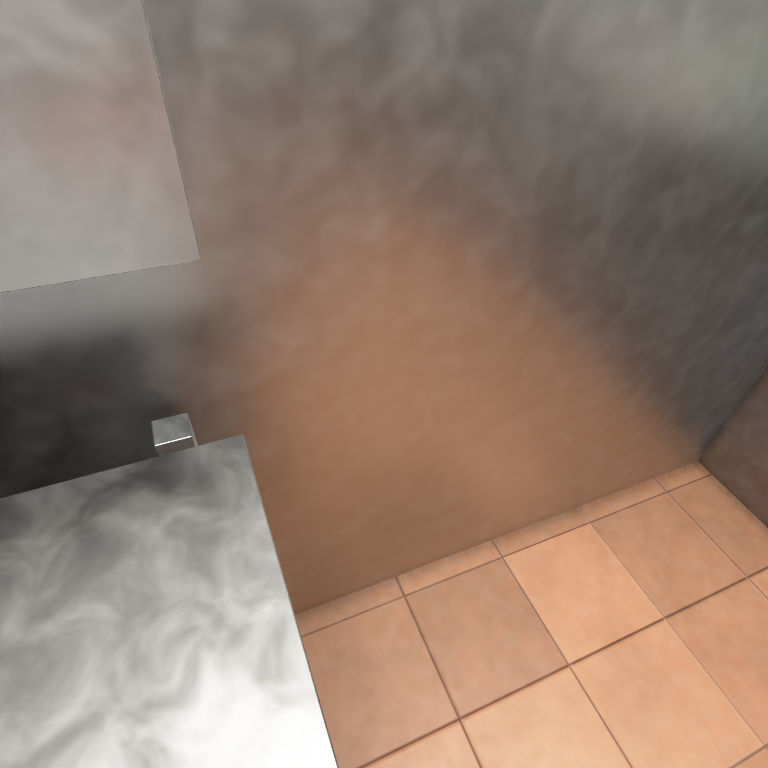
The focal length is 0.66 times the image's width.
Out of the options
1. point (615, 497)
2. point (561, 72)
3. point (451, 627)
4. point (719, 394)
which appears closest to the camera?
point (561, 72)

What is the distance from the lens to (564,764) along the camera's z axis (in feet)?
3.63

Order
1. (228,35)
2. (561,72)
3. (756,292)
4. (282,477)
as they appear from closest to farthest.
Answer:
(228,35) → (561,72) → (282,477) → (756,292)

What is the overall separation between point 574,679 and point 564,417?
0.62 meters

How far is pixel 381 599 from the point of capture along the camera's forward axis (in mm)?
1348

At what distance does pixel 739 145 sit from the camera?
0.83 m

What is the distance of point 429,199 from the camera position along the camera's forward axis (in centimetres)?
67.1

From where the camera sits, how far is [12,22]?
0.33 meters

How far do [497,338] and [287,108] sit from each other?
518 millimetres

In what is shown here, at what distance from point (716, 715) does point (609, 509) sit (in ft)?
1.79

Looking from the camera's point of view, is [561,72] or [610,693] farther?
[610,693]

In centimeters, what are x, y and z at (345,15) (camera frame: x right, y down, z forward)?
(-3.7, -35.5, 50.1)

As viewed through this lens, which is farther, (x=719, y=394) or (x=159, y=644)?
(x=719, y=394)

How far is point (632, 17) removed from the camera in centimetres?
61.6

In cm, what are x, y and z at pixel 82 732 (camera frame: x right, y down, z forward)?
(-21.9, 25.3, 37.8)

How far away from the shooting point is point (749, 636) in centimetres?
131.5

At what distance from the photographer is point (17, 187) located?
1.256 ft

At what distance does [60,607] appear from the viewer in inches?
17.40

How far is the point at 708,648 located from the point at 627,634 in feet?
0.64

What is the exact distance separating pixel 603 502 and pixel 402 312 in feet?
3.73

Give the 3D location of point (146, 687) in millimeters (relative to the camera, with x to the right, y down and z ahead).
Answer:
(-183, 233, 401)

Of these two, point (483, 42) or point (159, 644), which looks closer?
point (159, 644)

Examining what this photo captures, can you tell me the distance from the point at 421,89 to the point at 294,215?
198mm
